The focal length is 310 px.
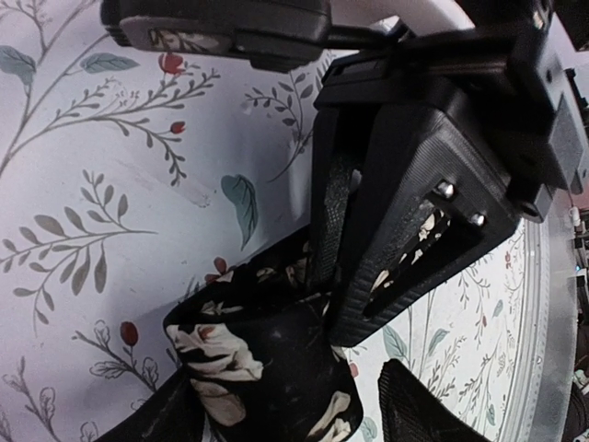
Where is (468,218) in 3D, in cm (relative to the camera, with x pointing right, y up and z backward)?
(5.4, -0.1, -8.6)

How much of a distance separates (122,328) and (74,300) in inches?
0.71

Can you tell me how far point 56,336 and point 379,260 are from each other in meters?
0.10

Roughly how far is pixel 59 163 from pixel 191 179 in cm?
4.9

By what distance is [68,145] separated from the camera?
0.09m

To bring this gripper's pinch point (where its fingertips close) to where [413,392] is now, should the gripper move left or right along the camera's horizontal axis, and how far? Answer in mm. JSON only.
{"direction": "right", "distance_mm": 32}

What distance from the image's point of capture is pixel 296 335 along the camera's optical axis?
7.5 centimetres

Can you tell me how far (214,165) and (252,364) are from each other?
0.243 feet

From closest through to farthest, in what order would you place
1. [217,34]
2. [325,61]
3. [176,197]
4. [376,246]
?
[217,34]
[376,246]
[176,197]
[325,61]

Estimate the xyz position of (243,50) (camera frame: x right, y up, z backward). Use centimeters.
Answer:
(-1.1, 3.8, -6.4)

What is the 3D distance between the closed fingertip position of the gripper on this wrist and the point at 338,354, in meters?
0.02

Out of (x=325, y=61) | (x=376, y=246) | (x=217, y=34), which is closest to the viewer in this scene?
(x=217, y=34)

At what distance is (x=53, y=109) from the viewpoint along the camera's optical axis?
0.277 feet

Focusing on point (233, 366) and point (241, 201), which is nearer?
point (233, 366)

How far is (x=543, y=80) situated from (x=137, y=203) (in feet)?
0.39

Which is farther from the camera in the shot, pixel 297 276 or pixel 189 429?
pixel 297 276

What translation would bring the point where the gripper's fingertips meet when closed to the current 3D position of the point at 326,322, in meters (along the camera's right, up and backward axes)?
(0.011, 0.017, -0.006)

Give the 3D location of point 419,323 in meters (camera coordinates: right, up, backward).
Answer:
(0.073, -0.061, -0.162)

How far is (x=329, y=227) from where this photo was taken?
0.344 feet

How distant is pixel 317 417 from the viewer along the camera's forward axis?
2.83 inches

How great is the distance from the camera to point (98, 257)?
3.41 inches

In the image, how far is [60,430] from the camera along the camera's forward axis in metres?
0.07

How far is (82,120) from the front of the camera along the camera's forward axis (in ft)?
0.30

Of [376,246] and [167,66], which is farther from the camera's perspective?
[167,66]

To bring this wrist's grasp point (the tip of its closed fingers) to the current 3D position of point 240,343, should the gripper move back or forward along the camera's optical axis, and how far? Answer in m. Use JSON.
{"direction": "back", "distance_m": 0.024}

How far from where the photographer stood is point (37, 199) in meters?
0.08
